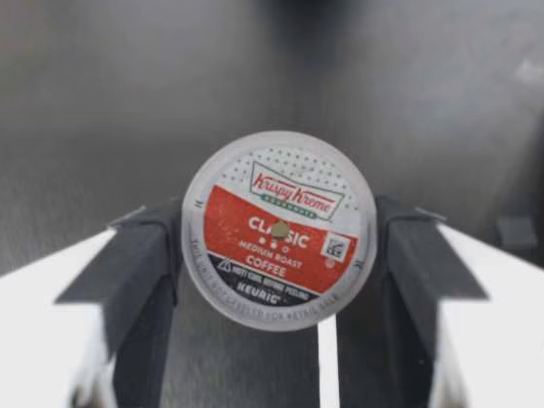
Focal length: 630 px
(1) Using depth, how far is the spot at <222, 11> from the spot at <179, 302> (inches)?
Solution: Best guess: 9.9 inches.
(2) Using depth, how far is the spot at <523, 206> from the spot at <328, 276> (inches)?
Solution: Best guess: 10.8 inches.
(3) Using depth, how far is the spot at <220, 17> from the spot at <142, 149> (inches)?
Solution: Best guess: 5.6 inches.
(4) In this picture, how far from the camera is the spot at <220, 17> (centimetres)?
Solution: Depth: 47.6 centimetres.
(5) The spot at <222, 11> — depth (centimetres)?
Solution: The depth is 48.1 centimetres.
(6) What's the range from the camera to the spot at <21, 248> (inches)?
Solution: I'd estimate 13.8 inches.
